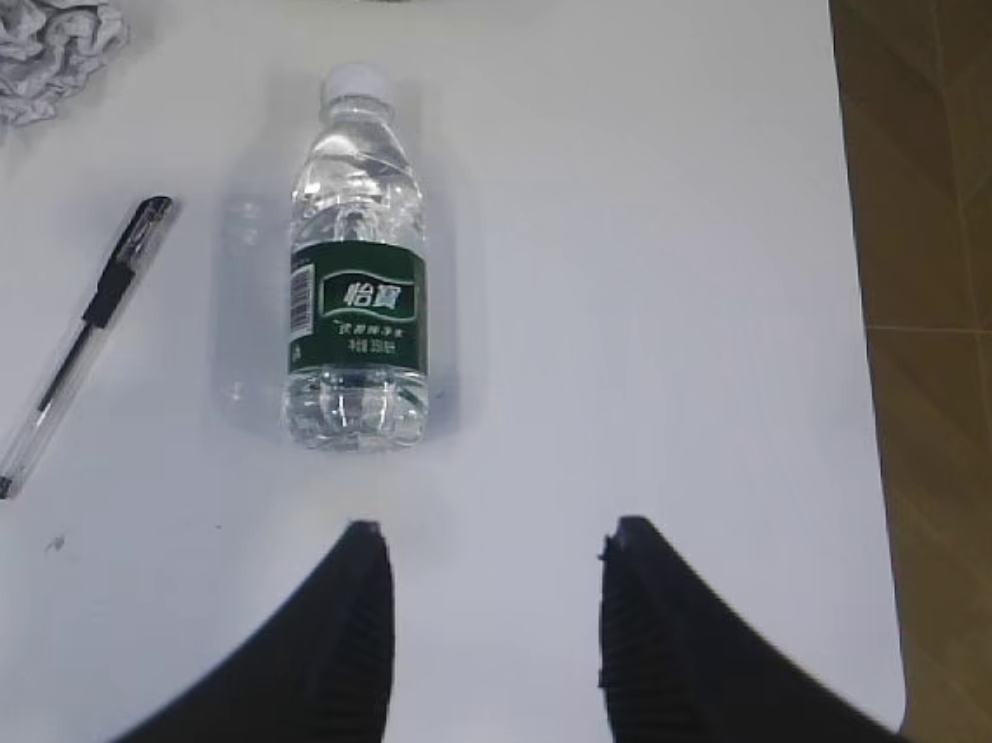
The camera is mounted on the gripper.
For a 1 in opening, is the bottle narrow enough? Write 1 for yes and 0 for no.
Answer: 0
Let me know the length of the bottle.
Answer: 7.0 in
